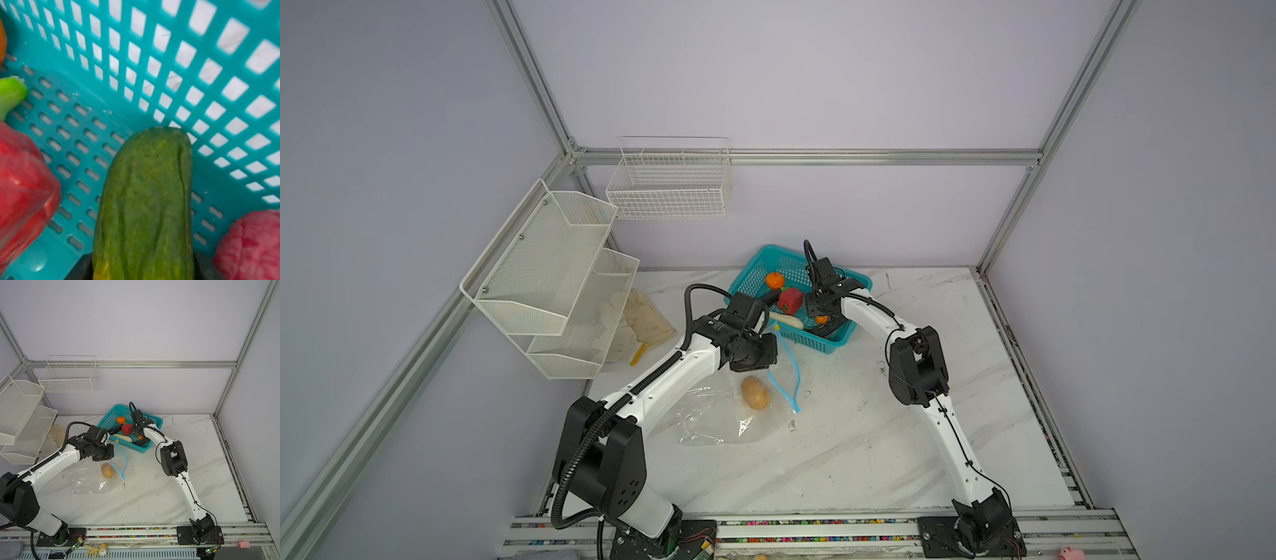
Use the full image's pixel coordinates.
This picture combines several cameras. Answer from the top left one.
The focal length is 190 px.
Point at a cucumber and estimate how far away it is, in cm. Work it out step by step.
Location: (144, 190)
Endpoints: (95, 227), (190, 227)
Size in the image = 190 − 95 = 95 px
Actual size ≈ 4.0 cm
Distance from the camera = focal length × actual size / size in the image = 190 × 4.0 / 95 = 8.0 cm
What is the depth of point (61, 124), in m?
0.123
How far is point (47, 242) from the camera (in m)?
0.112
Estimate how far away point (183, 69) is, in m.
0.075
